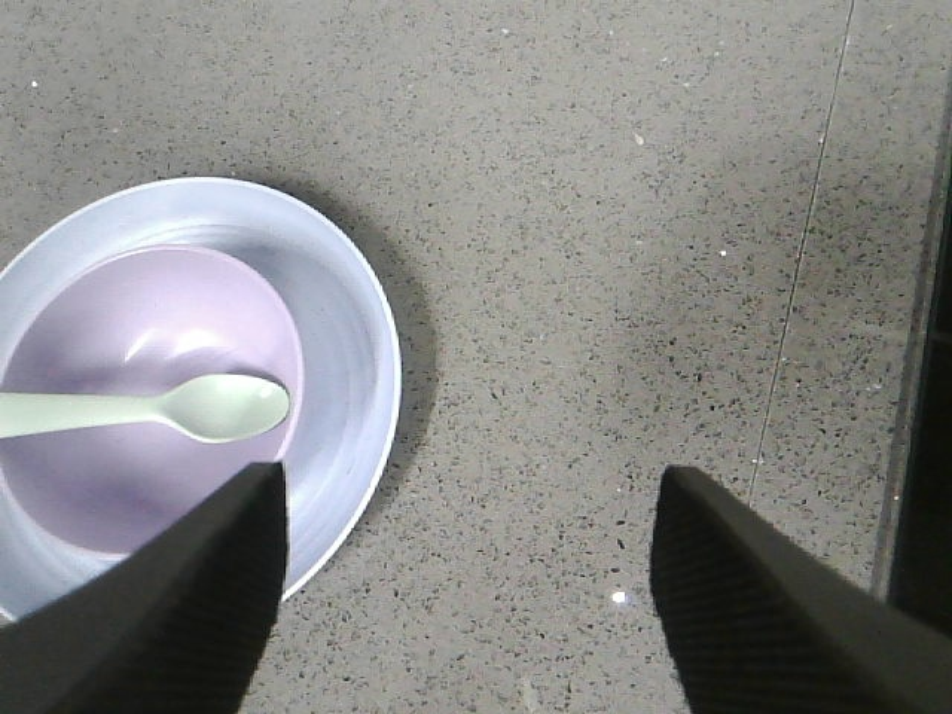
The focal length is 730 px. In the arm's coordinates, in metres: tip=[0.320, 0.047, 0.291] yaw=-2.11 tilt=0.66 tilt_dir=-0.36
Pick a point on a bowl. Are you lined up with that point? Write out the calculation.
Bowl: pixel (338, 445)
Going straight down, the gripper lands at: (528, 535)
Error right in the picture ≈ -0.089 m
Error up in the picture ≈ 0.040 m
Picture right, in the arm's axes = (cos(yaw), sin(yaw)) = (cos(-2.11), sin(-2.11)) = (-0.513, -0.858)
Picture up, in the arm's axes = (-sin(yaw), cos(yaw)) = (0.858, -0.513)
Move = error right * picture right + error up * picture up = -0.089 * (-0.513, -0.858) + 0.040 * (0.858, -0.513) = (0.080, 0.056) m
Target = tip + move = (0.320, 0.047) + (0.080, 0.056) = (0.400, 0.103) m
Length of the move = sqrt(0.080^2 + 0.056^2) = 0.098 m
Lined up (within 0.02 m)? 0.098 >= 0.02, so no
